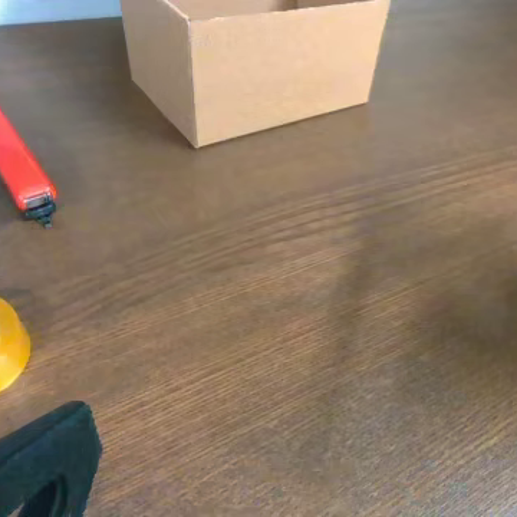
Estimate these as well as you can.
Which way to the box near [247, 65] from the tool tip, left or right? left
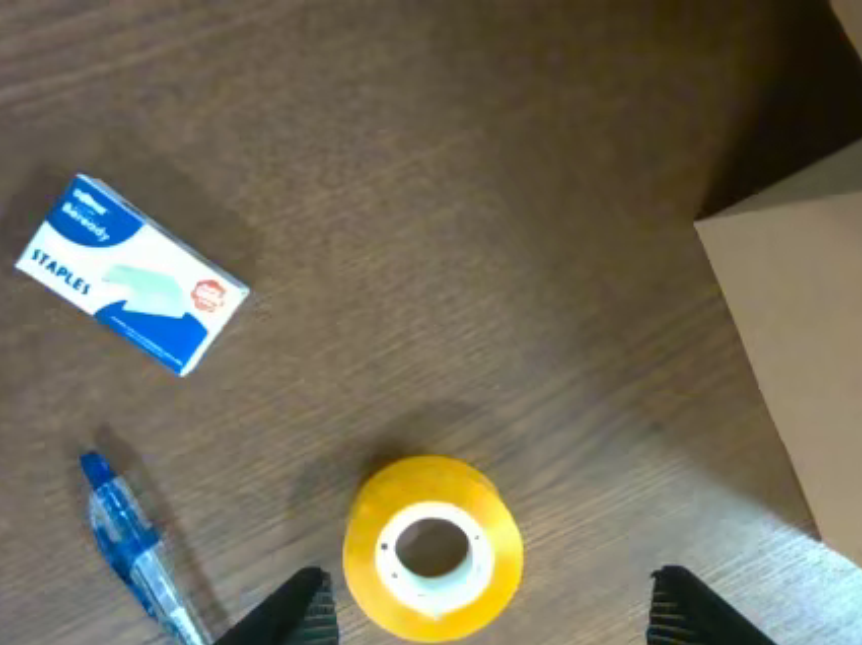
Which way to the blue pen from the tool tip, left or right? left
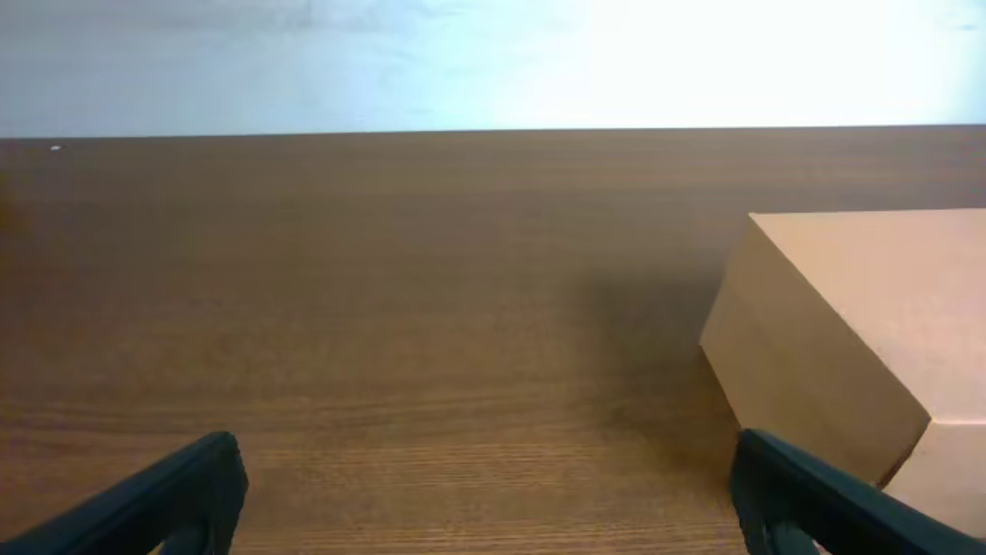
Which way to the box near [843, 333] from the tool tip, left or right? right
